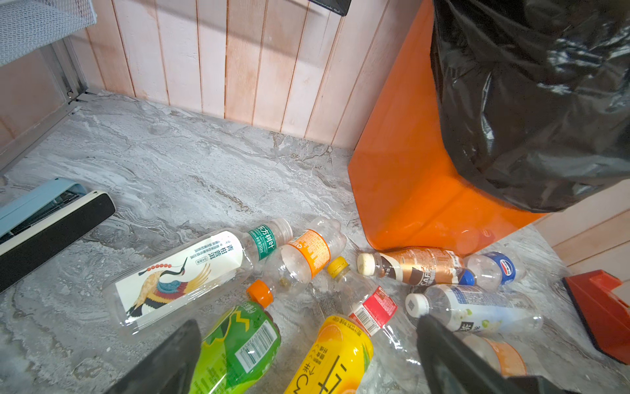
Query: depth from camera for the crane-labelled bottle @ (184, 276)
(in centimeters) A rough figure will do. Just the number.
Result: 22
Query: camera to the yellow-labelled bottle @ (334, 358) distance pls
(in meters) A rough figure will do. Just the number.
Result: 0.22
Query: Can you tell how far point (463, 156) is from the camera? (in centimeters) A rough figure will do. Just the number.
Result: 24
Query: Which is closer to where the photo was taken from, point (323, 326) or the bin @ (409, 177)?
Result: point (323, 326)
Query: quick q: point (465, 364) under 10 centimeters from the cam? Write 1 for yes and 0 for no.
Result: 1
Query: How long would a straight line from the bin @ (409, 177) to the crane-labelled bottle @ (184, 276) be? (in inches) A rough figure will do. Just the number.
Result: 12
